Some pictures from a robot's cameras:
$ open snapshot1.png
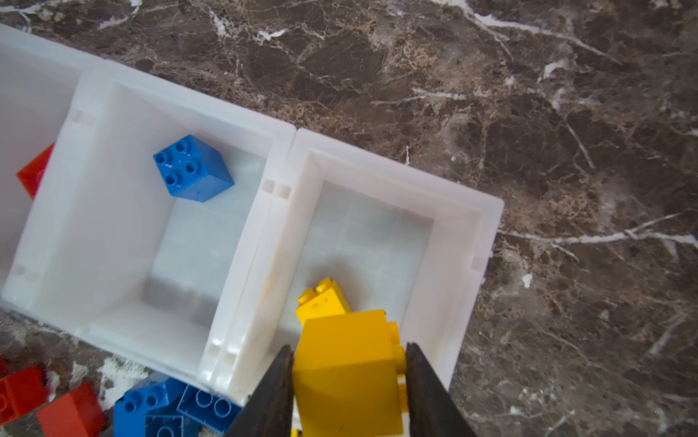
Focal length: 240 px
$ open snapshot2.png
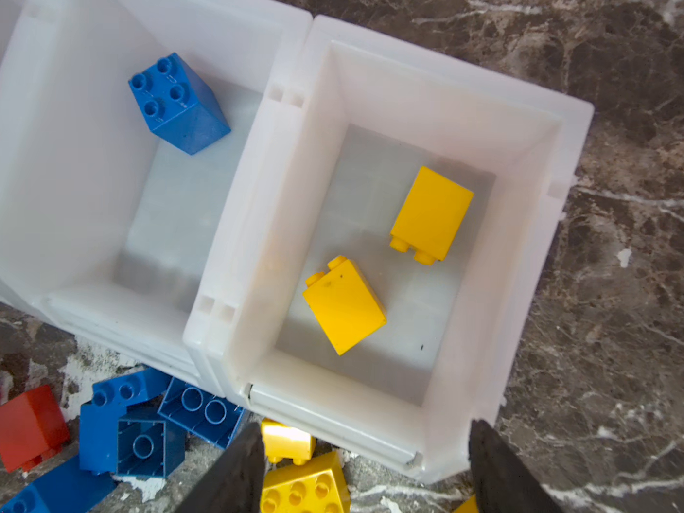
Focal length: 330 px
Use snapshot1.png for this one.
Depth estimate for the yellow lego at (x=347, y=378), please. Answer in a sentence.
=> The yellow lego at (x=347, y=378) has a depth from the camera of 7.9 cm.
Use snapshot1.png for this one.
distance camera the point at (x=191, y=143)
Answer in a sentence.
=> The depth of the point at (x=191, y=143) is 17.7 cm.
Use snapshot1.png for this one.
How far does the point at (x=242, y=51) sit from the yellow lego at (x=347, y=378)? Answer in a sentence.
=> Going straight from the yellow lego at (x=347, y=378) to the point at (x=242, y=51) covers 25.7 cm.
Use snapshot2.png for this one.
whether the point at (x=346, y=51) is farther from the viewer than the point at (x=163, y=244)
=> no
